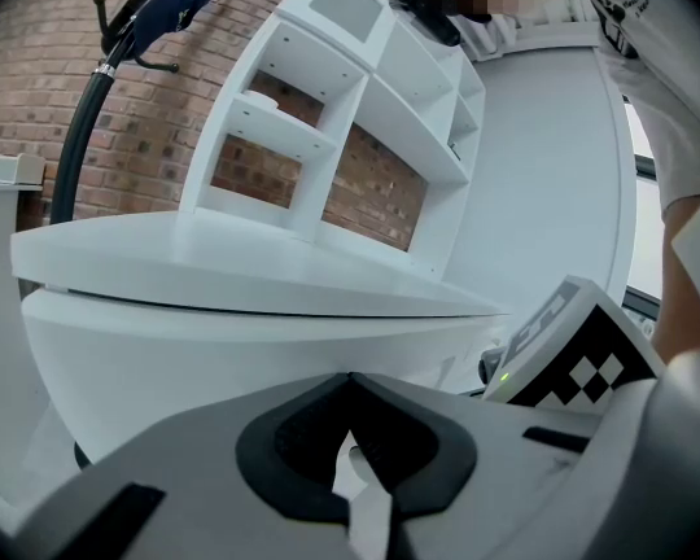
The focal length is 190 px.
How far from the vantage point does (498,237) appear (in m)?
0.981

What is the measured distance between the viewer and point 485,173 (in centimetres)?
103.0

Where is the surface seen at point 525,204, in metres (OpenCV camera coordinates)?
(0.999, -0.427, 0.861)

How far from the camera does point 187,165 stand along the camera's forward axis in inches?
18.01

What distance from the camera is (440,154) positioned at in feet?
2.310

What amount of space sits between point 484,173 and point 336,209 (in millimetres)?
1026

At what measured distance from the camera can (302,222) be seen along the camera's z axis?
1.677ft

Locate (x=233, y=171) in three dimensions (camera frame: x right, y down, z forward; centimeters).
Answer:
(-38.5, -35.9, 54.8)

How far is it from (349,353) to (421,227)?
3.457 feet

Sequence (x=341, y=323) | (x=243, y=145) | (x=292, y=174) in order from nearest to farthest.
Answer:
(x=341, y=323) → (x=243, y=145) → (x=292, y=174)

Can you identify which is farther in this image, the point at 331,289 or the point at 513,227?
the point at 513,227

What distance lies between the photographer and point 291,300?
0.331 feet

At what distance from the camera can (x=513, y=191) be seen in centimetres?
90.8

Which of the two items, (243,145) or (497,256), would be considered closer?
(243,145)

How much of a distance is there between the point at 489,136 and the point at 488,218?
0.613m

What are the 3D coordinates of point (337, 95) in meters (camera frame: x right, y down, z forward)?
(-0.037, -0.585, 0.484)

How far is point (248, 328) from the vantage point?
0.091 metres

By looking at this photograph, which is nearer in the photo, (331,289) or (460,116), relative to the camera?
(331,289)

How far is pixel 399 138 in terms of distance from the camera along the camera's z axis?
0.688 meters

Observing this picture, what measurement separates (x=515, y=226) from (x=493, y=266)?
0.874ft

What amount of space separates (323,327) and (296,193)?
0.593 m

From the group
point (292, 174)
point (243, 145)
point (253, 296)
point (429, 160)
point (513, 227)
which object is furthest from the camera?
point (513, 227)

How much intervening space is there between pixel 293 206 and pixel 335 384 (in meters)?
0.601
